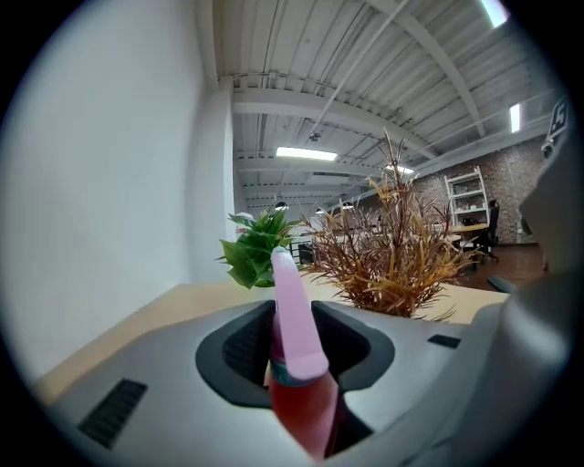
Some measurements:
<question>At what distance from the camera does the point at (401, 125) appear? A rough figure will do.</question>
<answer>Approximately 1.84 m.</answer>
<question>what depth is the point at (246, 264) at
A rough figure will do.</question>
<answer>That's 0.28 m.</answer>
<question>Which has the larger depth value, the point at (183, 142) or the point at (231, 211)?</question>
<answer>The point at (231, 211) is the more distant one.</answer>
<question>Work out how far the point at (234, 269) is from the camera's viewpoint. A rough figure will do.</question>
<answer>Somewhere near 0.30 m.</answer>
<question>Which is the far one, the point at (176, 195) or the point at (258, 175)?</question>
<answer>Looks like the point at (258, 175).</answer>
